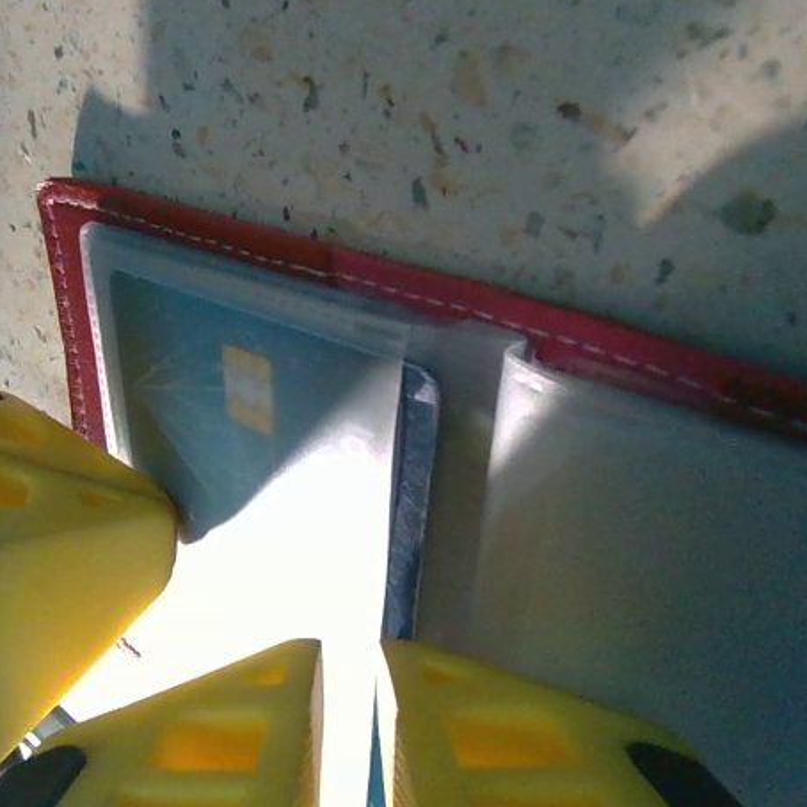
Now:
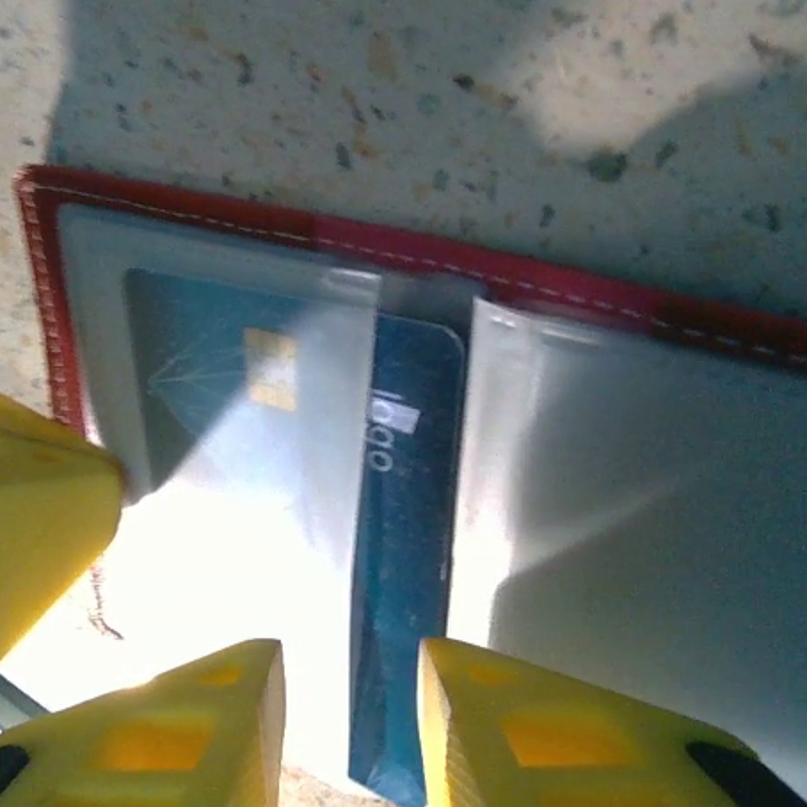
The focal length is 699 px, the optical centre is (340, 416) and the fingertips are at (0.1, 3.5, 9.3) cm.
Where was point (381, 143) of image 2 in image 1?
[464, 179]
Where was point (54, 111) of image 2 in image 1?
[107, 134]
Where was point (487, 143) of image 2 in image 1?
[594, 182]
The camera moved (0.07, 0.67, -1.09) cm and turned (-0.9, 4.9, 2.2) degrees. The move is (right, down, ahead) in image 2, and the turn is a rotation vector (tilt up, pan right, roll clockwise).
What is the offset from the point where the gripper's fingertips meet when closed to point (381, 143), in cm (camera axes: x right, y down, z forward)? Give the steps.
In image 1: (464, 179)
Lens distortion: small
With the camera's turn undone = (464, 179) rotated by (0.9, -4.9, -2.2) degrees = (394, 166)
Parallax in y = 166 - 143 = 23 px
Pixels from centre = 166 - 416 = -250 px
Depth = (focal length × move down - pixels from centre × move ahead) / parallax = (699 × 0.67 - (-250) × (-1.09)) / 23 = (468.33 - 272.5) / 23 = 195.83 / 23 = 8.5 cm
Right of the camera = (x - centre x) × depth / focal length = (381 - 340) × 8.5 / 699 = 0.5 cm
Down from the camera = (y - centre y) × depth / focal length = (143 - 416) × 8.5 / 699 = -3.3 cm
Offset = (right, down, depth) - fingertips = (0.5, -3.3, 8.5) - (0.1, 3.5, 9.3) = (0.4, -6.8, -0.8) cm
Is that point where the fingertips would close? no
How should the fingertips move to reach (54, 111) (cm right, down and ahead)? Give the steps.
In image 1: (107, 134)
Lens distortion: small
With the camera's turn undone = (107, 134) rotated by (0.9, -4.9, -2.2) degrees = (25, 122)
Parallax in x = 25 - 54 = -29 px
Pixels from centre = 25 - 340 = -315 px
Depth = (focal length × move right - pixels from centre × move ahead) / parallax = (699 × 0.07 - (-315) × (-1.09)) / (-29) = (48.93 - 343.35) / (-29) = -294.42 / (-29) = 10.2 cm
Right of the camera = (x - centre x) × depth / focal length = (54 - 340) × 10.2 / 699 = -4.2 cm
Down from the camera = (y - centre y) × depth / focal length = (111 - 416) × 10.2 / 699 = -4.5 cm
Offset = (right, down, depth) - fingertips = (-4.2, -4.5, 10.2) - (0.1, 3.5, 9.3) = (-4.3, -8.0, 0.9) cm
Is that point where the fingertips would close? no
